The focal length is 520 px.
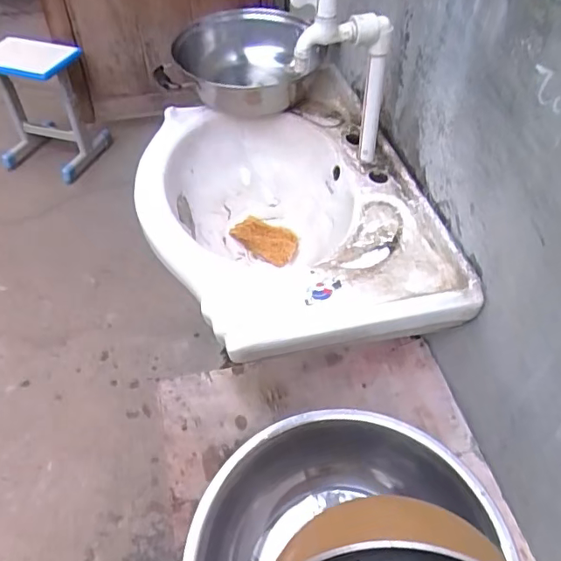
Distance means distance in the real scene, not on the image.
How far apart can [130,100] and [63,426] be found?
137.6 centimetres

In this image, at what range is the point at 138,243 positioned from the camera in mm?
1801

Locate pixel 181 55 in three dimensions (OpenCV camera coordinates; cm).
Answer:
(-18.3, -41.6, 95.3)

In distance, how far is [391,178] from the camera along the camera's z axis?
795mm

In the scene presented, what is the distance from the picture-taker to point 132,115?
221.0 centimetres

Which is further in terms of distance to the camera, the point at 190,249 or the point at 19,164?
the point at 19,164

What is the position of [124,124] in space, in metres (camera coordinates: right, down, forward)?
(-0.682, -0.682, 2.255)

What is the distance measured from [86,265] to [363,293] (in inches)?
52.08

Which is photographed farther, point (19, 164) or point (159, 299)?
point (19, 164)

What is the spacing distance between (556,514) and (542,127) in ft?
1.418

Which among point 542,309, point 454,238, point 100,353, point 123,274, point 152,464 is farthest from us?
point 123,274

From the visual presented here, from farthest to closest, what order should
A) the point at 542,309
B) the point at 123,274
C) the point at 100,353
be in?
1. the point at 123,274
2. the point at 100,353
3. the point at 542,309

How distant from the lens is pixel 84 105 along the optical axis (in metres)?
1.959

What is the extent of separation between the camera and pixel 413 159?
30.55 inches

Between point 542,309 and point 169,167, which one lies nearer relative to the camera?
point 542,309

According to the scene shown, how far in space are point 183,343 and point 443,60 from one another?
43.46 inches

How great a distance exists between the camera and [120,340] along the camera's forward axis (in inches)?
61.15

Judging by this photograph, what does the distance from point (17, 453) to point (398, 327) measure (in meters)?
1.118

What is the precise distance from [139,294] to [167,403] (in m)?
0.911

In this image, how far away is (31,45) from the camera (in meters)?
1.837

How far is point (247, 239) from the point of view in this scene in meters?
0.881

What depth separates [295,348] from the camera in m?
0.624

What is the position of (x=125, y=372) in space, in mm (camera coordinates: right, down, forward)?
(-444, 264, 1476)
